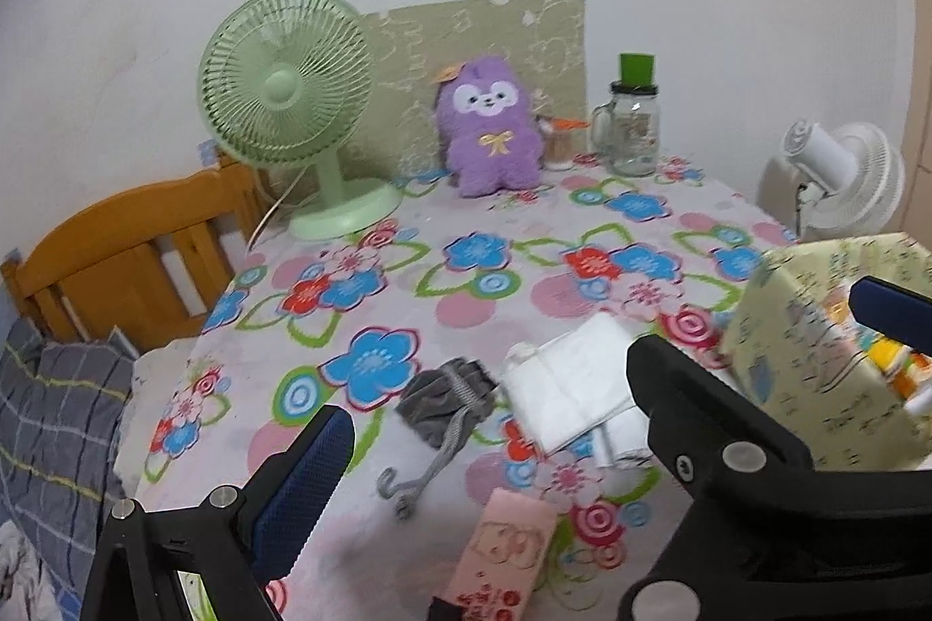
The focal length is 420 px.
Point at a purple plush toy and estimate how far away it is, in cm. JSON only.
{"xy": [483, 110], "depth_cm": 53.3}
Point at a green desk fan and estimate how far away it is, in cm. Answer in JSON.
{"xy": [288, 67], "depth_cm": 33.4}
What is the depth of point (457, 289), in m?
0.39
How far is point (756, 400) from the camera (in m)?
0.24
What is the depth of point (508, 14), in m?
0.55
